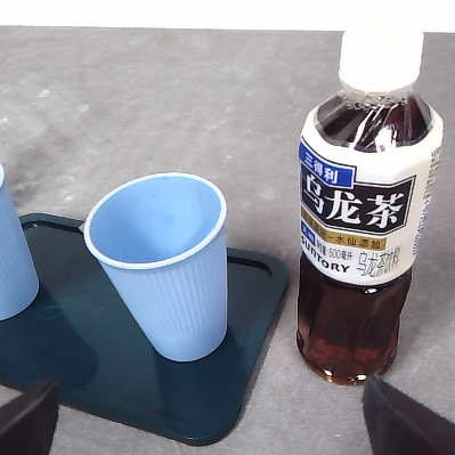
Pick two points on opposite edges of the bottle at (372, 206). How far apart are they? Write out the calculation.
Real size ≈ 5.5 cm
Endpoints: (301, 196), (425, 214)
Apparent size = sqrt((425 - 301)^2 + (214 - 196)^2) = 125 px
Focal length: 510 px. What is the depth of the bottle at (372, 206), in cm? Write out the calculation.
Distance from the camera = focal length * real size / apparent size = 510 * 5.5 / 125 = 22.4 cm
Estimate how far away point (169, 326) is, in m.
0.31
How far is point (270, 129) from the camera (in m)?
0.53
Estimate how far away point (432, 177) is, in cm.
21.7
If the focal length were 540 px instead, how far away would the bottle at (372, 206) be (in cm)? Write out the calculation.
Distance from the camera = focal length * real size / apparent size = 540 * 5.5 / 125 = 23.8 cm
